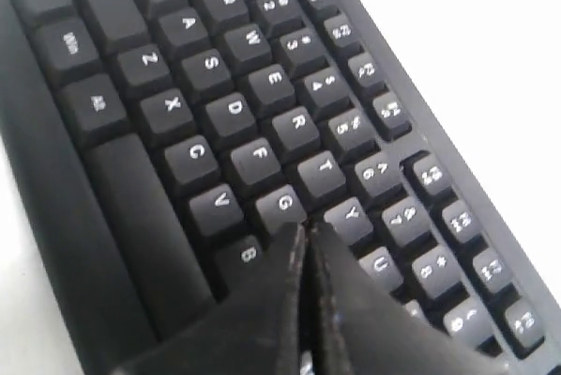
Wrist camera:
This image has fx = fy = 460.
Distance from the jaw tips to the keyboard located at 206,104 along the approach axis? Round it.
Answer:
That'd be 6 centimetres.
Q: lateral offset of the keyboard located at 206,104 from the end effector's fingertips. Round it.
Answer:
Around 3 centimetres to the left.
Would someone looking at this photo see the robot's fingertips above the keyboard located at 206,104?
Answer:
No.
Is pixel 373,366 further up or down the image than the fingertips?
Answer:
In the image, pixel 373,366 appears further down.
